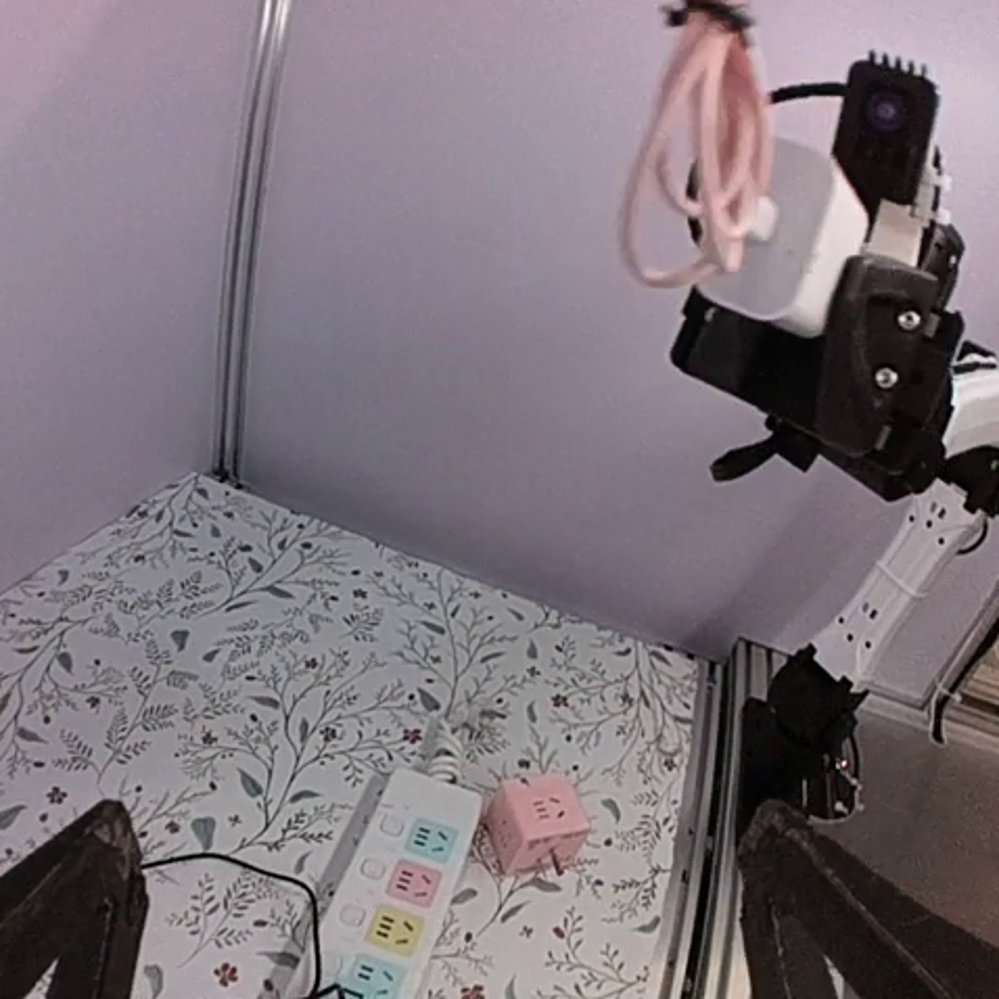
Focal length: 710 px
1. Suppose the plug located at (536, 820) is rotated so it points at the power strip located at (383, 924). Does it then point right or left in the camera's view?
left
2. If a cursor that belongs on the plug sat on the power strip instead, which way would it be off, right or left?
left
